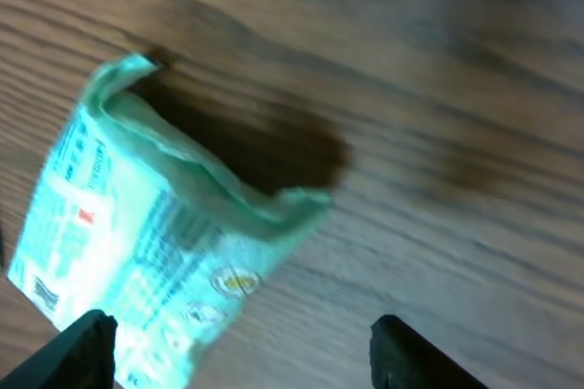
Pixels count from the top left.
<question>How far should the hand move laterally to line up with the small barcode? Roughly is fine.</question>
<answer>left by 7 cm</answer>
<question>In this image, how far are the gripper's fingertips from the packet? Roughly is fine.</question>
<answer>approximately 4 cm</answer>
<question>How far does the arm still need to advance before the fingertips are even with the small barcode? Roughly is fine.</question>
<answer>approximately 5 cm</answer>
